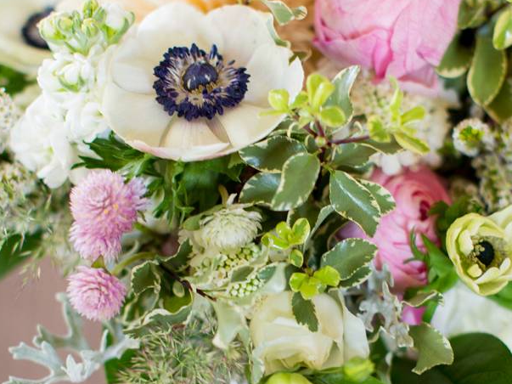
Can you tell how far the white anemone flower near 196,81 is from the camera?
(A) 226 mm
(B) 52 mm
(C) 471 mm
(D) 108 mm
(C)
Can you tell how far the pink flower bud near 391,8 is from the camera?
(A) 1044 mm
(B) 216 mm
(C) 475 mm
(C)
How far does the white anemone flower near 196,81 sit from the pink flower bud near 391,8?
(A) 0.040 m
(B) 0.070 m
(B)
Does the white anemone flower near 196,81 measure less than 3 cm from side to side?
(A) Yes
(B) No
(B)
